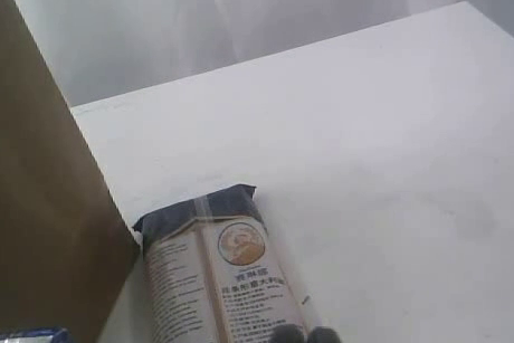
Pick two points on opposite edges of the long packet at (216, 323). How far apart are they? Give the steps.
Physical span ≈ 8.9 cm
Endpoints: (153, 329), (301, 316)
Apparent span = √((301 − 153)² + (329 − 316)²) = 149 px
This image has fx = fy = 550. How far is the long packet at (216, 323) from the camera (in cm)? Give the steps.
Depth = focal length × physical span / apparent span = 550 × 8.9 / 149 = 32.9 cm
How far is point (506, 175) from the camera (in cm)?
39.9
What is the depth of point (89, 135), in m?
0.630
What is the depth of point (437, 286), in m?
0.333
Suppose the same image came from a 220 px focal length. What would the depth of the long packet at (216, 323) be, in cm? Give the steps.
Depth = focal length × physical span / apparent span = 220 × 8.9 / 149 = 13.1 cm
